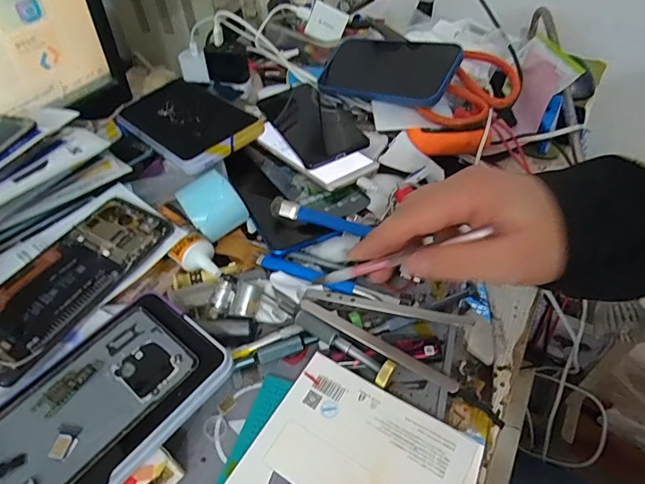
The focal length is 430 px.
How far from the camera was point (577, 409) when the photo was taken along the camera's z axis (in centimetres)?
60.6

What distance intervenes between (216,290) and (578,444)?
823 millimetres

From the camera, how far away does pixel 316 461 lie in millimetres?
261

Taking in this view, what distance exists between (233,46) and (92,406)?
44.6 cm

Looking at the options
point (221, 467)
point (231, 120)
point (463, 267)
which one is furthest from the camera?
point (231, 120)

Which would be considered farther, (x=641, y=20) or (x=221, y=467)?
(x=641, y=20)

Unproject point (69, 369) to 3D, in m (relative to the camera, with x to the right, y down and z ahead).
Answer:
(-0.171, 0.086, 0.288)

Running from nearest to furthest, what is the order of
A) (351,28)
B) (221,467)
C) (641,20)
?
1. (221,467)
2. (351,28)
3. (641,20)

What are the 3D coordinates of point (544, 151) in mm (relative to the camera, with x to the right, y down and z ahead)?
(255, -103, 488)

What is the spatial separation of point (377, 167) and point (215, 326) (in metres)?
0.229

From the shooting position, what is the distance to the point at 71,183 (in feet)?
1.242

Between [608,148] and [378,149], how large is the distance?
78.7 centimetres

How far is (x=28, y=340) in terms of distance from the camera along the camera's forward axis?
0.294m

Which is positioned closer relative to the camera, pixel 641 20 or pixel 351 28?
pixel 351 28

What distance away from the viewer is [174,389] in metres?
0.276

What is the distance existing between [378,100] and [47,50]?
34.6cm

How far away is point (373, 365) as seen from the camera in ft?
0.982

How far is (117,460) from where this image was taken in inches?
9.65

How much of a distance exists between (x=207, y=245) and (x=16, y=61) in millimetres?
266

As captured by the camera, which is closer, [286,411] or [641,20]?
[286,411]

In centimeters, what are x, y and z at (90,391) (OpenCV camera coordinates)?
(-15.1, 9.7, 27.6)

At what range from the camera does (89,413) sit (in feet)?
0.878

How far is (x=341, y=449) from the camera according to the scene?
0.265 metres
